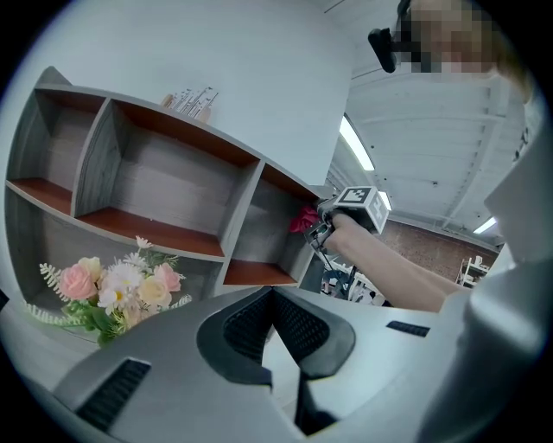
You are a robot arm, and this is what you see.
If I'm looking through this camera, how far away is the point at column 288, row 105? [cm] Number only.
36.7
Figure out whether the point at column 237, row 122 or the point at column 313, row 244 is nearer the camera.
point at column 313, row 244
Figure out whether the point at column 363, row 234 or the point at column 206, row 224 is nearer the camera.
point at column 363, row 234
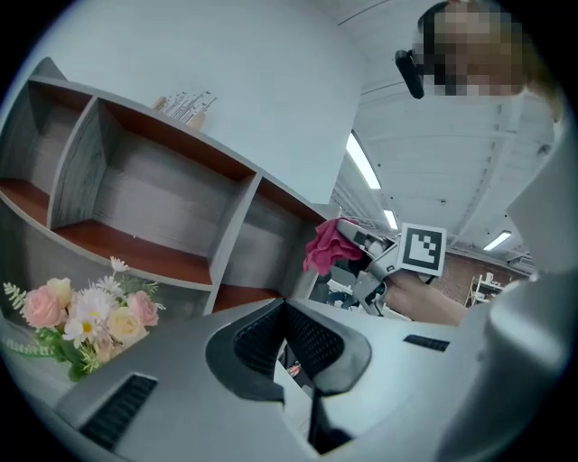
If I'm looking through this camera, how far away is the point at column 392, row 202? [cm] Number only.
299.6
Figure out whether the point at column 360, row 177 or the point at column 221, row 301 is nearer the camera.
point at column 221, row 301
Figure out whether the point at column 260, row 189 or the point at column 376, row 193 is nearer the camera.
point at column 260, row 189
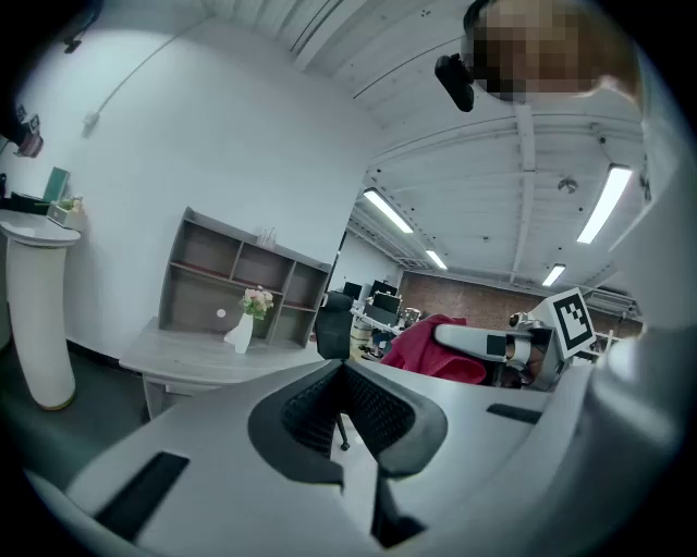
If I'm looking through this camera, how far away is the point at column 426, row 174? [cm] Number only.
190.6
Figure out whether the point at column 268, row 188 or the point at column 218, row 171 is nearer the camera.
point at column 218, row 171
Figure out whether the point at column 231, row 205 or the point at column 416, row 298 is nearer the camera.
point at column 231, row 205
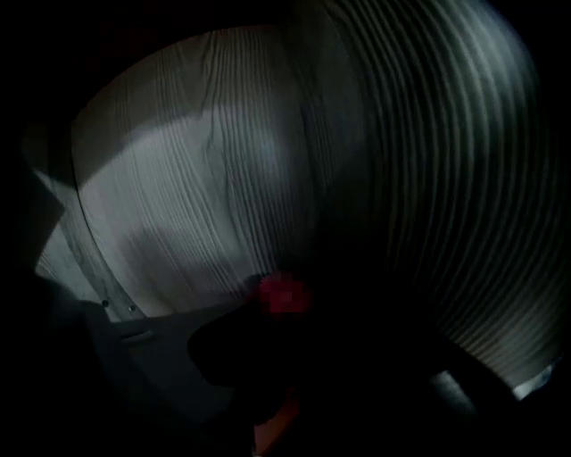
If I'm looking through this camera, how far away is the point at column 194, row 117? [cm] Number only.
6.9
Figure out whether the point at column 205, row 178 or the point at column 183, row 271 is nearer the camera.
point at column 205, row 178
